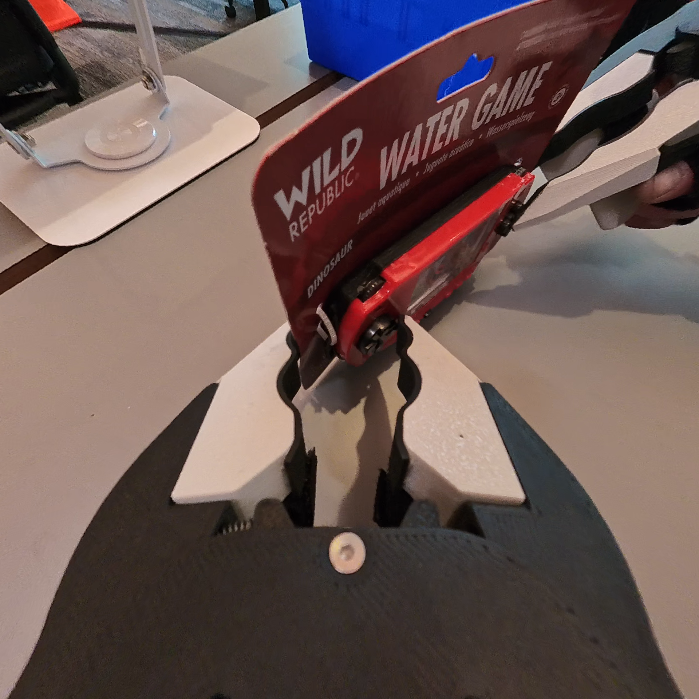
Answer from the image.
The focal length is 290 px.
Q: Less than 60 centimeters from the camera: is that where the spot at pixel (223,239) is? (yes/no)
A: yes
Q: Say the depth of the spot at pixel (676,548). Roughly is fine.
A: Somewhere near 17 centimeters.
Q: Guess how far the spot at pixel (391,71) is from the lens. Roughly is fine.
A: 7 centimeters, roughly.
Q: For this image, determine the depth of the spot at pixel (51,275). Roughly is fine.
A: Roughly 23 centimeters from the viewpoint.
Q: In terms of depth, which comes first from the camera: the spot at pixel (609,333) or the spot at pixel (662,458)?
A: The spot at pixel (662,458), I think.
